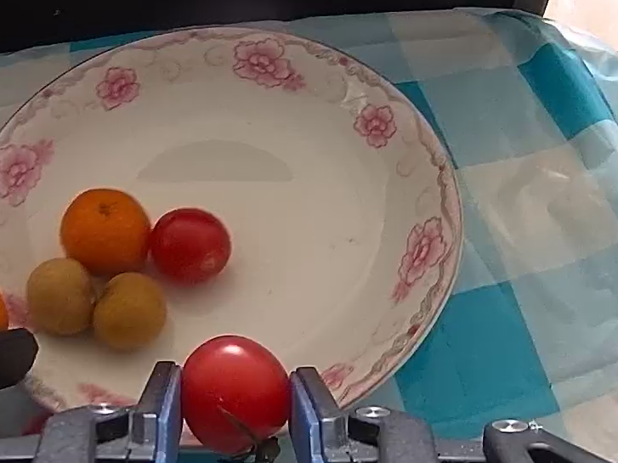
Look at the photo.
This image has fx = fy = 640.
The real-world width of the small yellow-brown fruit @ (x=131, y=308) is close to 1 inch.
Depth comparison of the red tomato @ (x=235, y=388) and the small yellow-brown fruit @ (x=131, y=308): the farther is the small yellow-brown fruit.
